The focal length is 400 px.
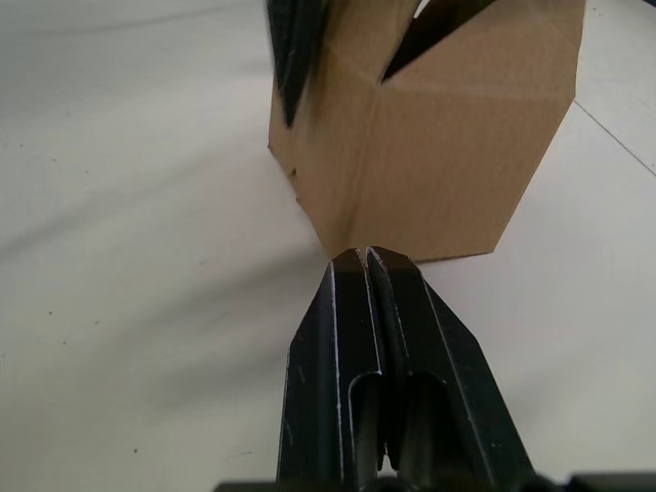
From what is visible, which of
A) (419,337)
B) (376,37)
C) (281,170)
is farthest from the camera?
(281,170)

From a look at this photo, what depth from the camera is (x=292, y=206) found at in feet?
0.603

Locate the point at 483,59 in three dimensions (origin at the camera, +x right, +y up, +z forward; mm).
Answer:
(42, 49, 108)

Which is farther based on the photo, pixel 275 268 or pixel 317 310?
pixel 275 268

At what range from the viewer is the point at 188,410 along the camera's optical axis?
0.431 ft

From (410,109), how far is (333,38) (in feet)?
0.109

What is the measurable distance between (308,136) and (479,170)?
0.060 metres

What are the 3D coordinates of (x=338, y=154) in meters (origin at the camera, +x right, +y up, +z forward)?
(0.003, 0.027, 0.123)

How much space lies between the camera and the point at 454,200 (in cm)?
13.9

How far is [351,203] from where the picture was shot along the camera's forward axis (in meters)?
0.123

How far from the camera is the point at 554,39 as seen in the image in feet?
0.392

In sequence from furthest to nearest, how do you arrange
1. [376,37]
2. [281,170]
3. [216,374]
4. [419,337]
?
[281,170]
[216,374]
[376,37]
[419,337]

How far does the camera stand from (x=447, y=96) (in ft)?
0.356

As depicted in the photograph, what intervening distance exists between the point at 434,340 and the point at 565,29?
0.366 feet

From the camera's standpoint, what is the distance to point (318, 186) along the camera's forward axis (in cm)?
14.6

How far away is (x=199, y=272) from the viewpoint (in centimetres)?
16.0

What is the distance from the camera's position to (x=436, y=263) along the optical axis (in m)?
0.178

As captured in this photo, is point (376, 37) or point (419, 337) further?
point (376, 37)

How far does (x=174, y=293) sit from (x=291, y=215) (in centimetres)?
6.0

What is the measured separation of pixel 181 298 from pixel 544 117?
5.64 inches

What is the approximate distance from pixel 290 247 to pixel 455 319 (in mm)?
111

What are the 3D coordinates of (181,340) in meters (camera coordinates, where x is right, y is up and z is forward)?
(-0.053, -0.035, 0.144)

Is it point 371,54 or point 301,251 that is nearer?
point 371,54
